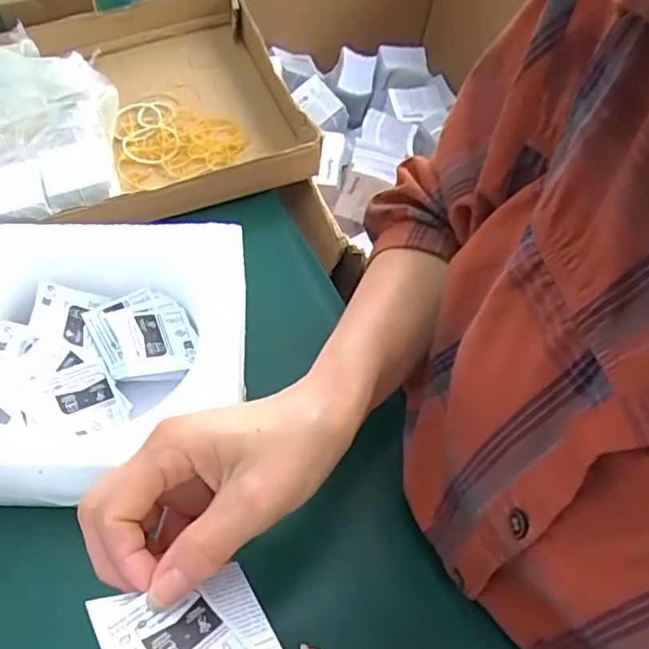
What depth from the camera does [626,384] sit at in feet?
0.766

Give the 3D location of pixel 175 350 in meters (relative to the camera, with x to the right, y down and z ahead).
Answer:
(-0.103, 0.018, 0.403)

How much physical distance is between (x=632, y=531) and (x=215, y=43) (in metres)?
0.585

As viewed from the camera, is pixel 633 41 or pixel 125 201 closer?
pixel 633 41

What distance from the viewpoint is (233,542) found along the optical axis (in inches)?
9.58

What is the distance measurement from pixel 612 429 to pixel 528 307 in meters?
0.067

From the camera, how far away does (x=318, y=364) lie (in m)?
0.326

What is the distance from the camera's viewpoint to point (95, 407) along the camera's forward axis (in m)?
0.386

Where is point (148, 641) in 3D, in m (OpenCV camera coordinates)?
(-0.071, 0.128, 0.226)

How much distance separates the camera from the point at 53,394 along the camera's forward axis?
1.237 ft

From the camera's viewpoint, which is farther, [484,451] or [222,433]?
[484,451]

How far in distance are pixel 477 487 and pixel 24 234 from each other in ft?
1.097

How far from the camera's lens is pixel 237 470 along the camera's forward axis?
0.252 metres

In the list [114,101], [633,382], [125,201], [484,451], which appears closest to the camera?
[633,382]

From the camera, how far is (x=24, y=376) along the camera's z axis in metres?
0.374

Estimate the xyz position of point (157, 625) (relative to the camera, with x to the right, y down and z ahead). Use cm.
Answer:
(-6.9, 12.5, 23.3)

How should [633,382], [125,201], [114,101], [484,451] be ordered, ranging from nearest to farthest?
1. [633,382]
2. [484,451]
3. [125,201]
4. [114,101]

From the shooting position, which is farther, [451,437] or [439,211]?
[439,211]

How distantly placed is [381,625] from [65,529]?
0.746 feet

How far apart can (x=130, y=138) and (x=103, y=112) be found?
0.060 m

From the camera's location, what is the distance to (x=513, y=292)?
0.924 feet

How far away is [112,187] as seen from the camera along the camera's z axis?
48.5 cm

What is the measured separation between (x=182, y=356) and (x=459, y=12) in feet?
3.135
